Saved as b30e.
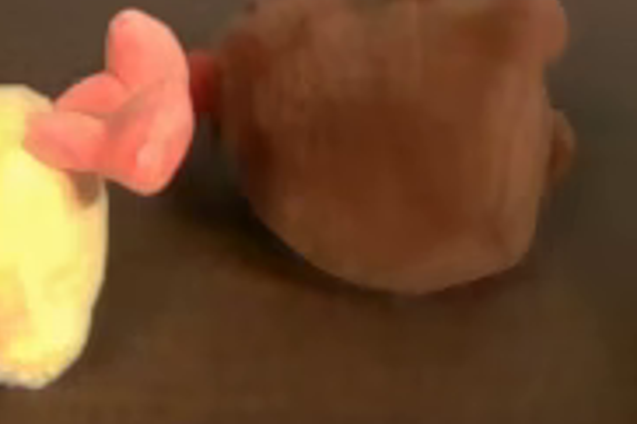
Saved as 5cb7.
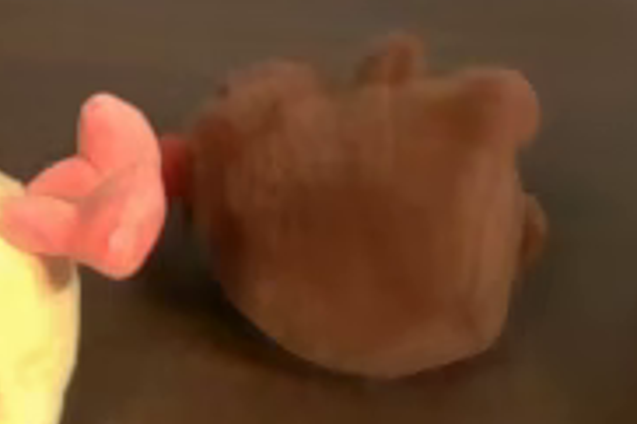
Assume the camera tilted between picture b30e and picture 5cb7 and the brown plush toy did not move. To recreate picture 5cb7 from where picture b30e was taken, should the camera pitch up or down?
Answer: Up
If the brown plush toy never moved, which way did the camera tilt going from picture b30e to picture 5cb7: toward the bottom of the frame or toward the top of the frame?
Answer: Toward the top of the frame
